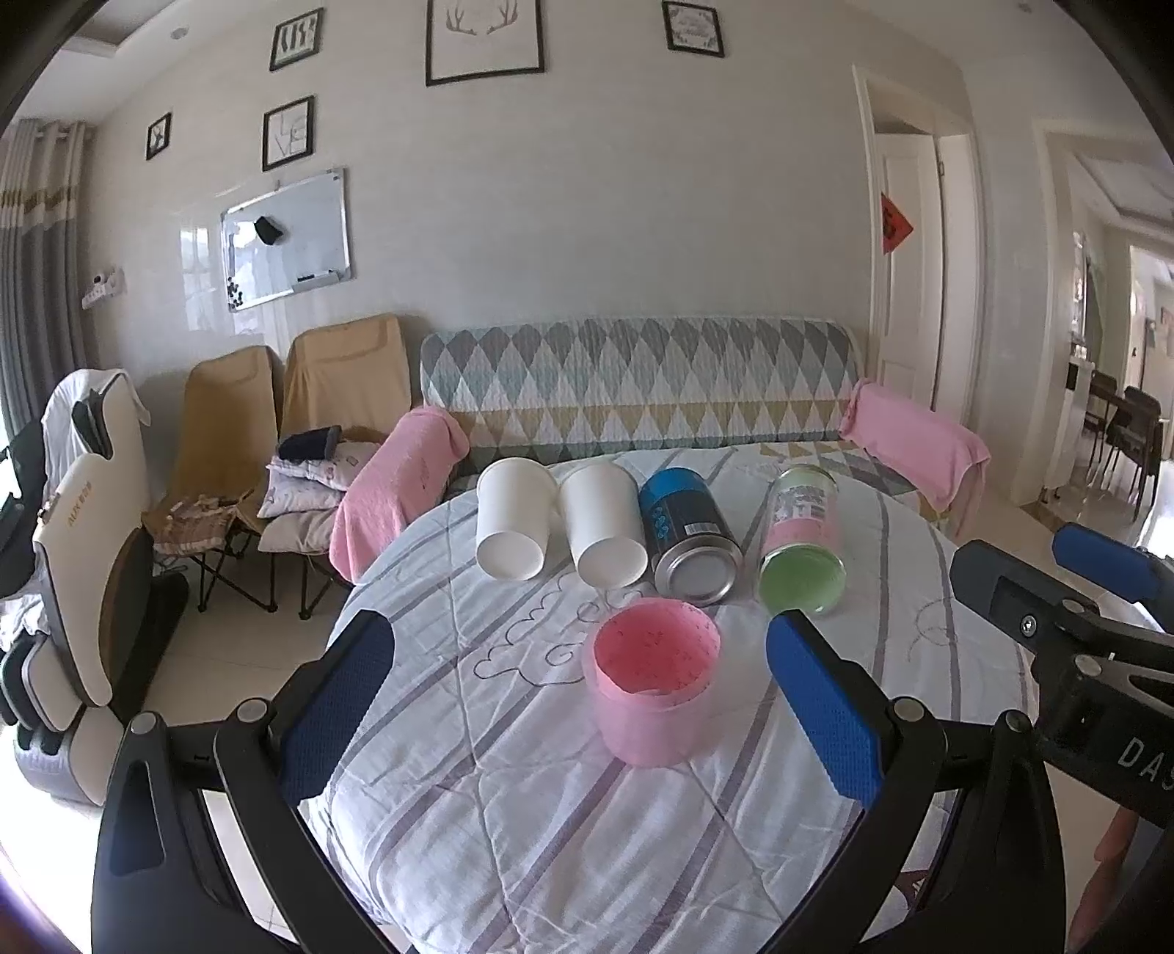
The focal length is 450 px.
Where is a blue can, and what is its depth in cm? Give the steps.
Pixel: (686, 535)
Edges: (649, 544), (729, 529)
Size in pixels = √((729 - 649)² + (544 - 529)²) = 81 px
Actual size ≈ 5.7 cm
Depth = focal length × actual size / size in pixels = 450 × 5.7 / 81 = 31.7 cm
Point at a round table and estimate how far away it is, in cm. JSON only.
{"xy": [513, 807], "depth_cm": 17.4}
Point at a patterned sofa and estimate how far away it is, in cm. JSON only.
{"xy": [646, 382], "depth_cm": 137.9}
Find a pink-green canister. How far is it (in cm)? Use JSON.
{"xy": [799, 539], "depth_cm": 26.5}
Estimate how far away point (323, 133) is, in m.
1.067
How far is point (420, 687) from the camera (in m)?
0.245
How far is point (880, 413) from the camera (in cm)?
127.4
